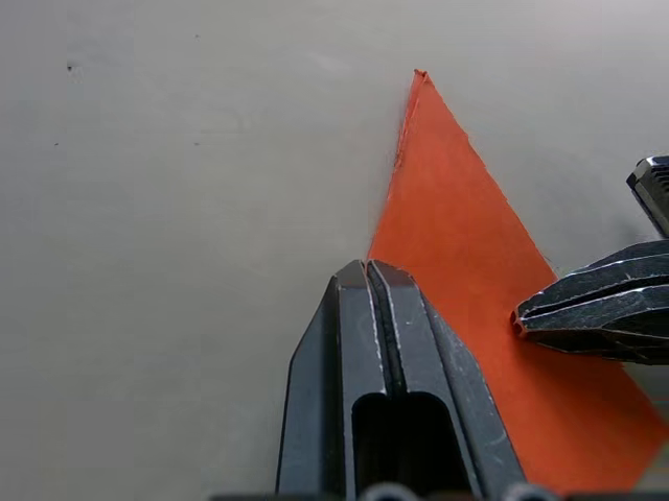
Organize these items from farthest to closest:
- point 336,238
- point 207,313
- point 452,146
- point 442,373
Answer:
1. point 452,146
2. point 336,238
3. point 207,313
4. point 442,373

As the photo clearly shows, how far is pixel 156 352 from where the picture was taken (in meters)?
0.082

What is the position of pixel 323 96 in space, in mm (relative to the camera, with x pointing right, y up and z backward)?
(-3, 51, -140)

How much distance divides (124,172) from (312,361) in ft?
0.222

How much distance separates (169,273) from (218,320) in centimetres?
1.5

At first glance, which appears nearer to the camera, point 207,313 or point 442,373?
point 442,373

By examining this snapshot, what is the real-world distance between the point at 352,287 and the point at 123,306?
1.84 inches

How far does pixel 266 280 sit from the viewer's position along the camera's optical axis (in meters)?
0.098

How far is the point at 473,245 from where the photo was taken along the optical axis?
0.405 feet

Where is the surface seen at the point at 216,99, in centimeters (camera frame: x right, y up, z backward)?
(-3.4, 4.4, -12.3)

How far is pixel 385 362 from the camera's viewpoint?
6.2cm

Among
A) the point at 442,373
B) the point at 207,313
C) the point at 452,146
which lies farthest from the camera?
the point at 452,146

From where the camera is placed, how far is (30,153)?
92mm

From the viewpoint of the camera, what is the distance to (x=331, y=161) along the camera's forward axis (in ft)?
0.411

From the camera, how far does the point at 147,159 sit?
10.3 centimetres

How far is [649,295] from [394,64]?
0.401ft

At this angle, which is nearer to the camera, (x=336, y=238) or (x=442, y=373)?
(x=442, y=373)

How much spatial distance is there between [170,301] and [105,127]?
0.050m

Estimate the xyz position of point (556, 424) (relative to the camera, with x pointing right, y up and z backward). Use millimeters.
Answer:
(58, -46, -104)

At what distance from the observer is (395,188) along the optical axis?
0.417 ft

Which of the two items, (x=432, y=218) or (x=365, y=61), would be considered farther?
(x=365, y=61)

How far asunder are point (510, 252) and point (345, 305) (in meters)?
0.077

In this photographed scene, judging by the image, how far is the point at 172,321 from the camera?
0.086 meters
